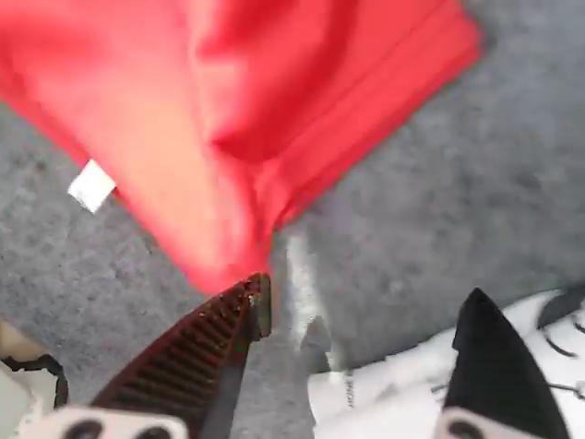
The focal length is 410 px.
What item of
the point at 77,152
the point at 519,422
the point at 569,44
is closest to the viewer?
the point at 519,422

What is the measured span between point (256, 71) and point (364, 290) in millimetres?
115

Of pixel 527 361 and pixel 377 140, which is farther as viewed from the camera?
pixel 377 140

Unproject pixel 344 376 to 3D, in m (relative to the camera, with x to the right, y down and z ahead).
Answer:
(0.028, 0.085, 0.224)

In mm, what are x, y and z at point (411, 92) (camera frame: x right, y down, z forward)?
(46, -49, 160)

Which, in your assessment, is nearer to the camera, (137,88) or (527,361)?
(527,361)

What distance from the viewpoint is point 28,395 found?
0.742ft

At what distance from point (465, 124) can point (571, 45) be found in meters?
0.044

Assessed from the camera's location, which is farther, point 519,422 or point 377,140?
point 377,140

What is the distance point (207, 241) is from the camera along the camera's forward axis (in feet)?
0.616

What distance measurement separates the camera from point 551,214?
18.0 cm

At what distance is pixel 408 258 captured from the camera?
0.643 ft

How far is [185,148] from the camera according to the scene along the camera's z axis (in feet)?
0.575

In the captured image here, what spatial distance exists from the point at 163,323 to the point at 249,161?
10.7 centimetres

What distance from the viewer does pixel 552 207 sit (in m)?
0.179

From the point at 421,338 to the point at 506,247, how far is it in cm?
6.4

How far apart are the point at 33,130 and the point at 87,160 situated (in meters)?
0.024

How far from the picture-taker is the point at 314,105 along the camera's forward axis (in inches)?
6.53

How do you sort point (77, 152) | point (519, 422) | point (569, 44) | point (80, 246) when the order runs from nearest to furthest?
1. point (519, 422)
2. point (569, 44)
3. point (77, 152)
4. point (80, 246)

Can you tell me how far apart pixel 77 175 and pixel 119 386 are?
13.3 centimetres

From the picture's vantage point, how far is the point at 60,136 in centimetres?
18.0

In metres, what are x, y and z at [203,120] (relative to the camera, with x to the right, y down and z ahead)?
(-0.035, -0.040, 0.167)

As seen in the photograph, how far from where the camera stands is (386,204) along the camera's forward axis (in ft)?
0.604
